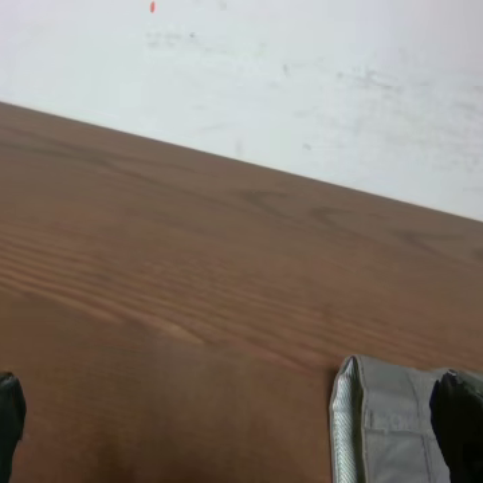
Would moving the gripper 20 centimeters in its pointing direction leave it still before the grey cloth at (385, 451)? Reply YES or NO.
NO

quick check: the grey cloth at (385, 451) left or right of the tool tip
Should be right.

